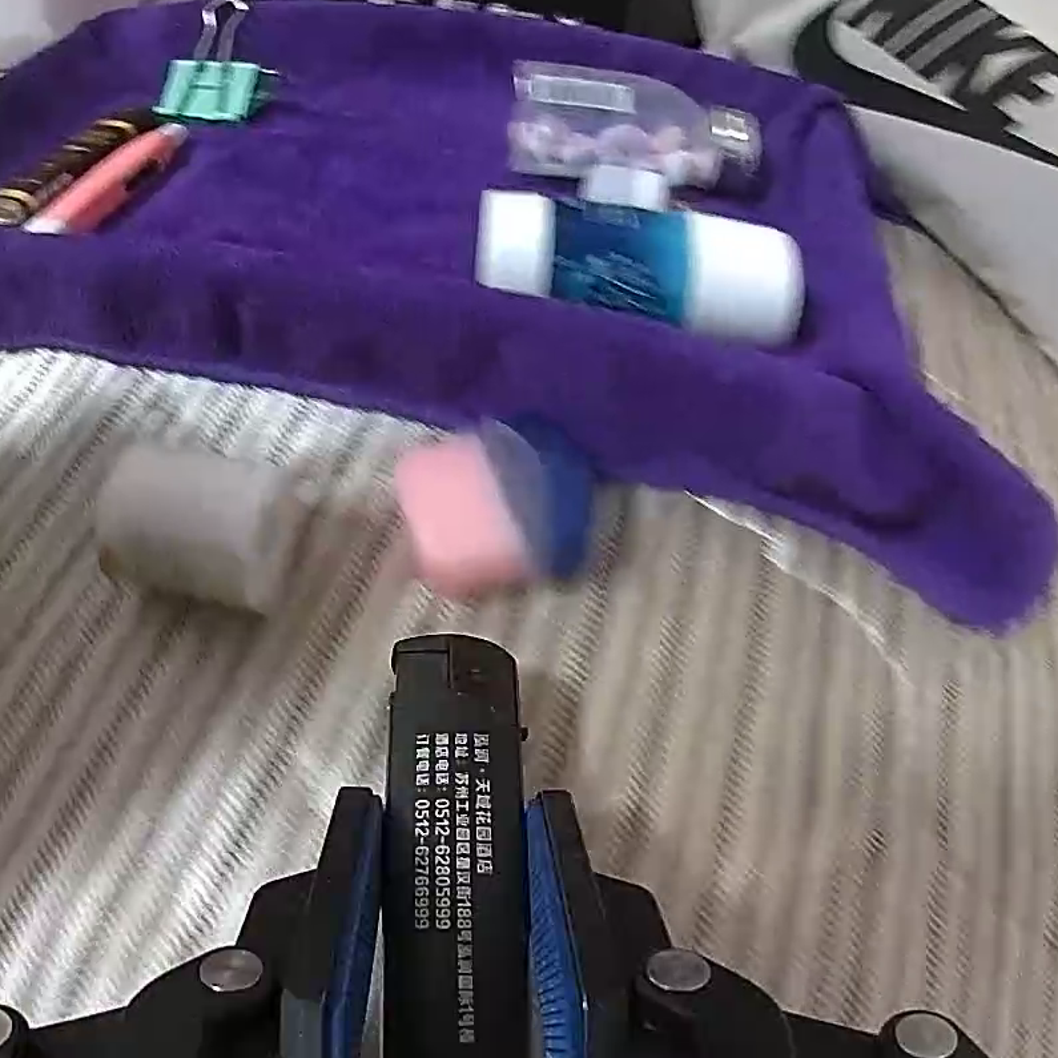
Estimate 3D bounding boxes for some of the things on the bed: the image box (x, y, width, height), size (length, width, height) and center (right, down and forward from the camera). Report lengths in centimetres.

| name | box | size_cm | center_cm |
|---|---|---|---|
| white cylinder | [96, 442, 210, 170] | [3.6, 2.2, 2.8] | [-6.0, 0.3, 14.4] |
| pink and blue eraser | [394, 423, 198, 176] | [3.5, 2.9, 2.2] | [-0.7, -0.2, 15.9] |

